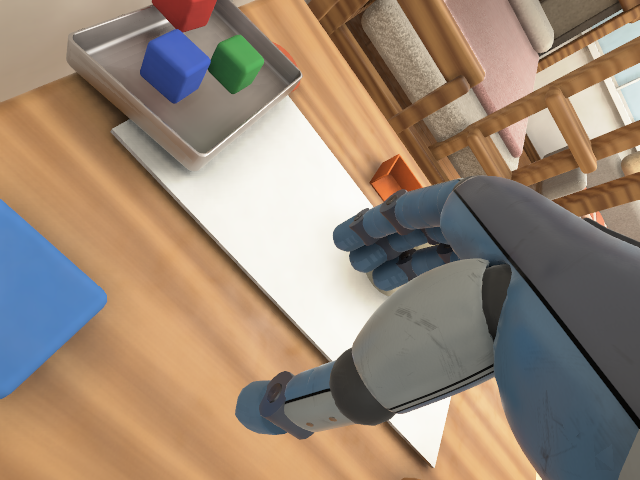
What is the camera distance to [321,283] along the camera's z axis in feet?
1.424

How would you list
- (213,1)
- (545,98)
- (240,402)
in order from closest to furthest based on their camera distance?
(240,402) → (213,1) → (545,98)

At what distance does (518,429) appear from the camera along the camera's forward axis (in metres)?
0.065

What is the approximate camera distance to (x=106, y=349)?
28.5 centimetres

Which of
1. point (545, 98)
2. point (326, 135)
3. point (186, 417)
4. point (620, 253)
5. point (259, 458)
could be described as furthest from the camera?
point (545, 98)

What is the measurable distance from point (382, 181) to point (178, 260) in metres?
0.348

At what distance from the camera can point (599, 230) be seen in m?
0.078

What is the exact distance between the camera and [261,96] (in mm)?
439

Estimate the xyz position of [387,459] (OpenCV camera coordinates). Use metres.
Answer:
(0.077, 0.250, 0.439)

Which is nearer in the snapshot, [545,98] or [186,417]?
[186,417]

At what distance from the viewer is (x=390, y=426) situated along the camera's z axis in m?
0.457

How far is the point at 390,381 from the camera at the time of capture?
8.3 cm

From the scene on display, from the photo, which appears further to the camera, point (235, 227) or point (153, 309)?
point (235, 227)

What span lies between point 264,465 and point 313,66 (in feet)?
1.644

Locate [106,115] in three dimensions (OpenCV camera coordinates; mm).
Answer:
(-185, -108, 334)

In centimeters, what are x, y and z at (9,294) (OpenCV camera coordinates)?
(-17.5, 3.1, 21.7)

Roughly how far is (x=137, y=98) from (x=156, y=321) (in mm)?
183

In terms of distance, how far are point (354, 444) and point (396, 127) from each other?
29.39 inches

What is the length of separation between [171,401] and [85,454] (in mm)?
63

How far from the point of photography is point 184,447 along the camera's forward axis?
0.988 feet

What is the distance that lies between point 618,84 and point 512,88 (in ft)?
6.424

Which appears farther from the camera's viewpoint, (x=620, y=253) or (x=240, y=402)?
(x=240, y=402)

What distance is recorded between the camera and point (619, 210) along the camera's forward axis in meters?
3.369
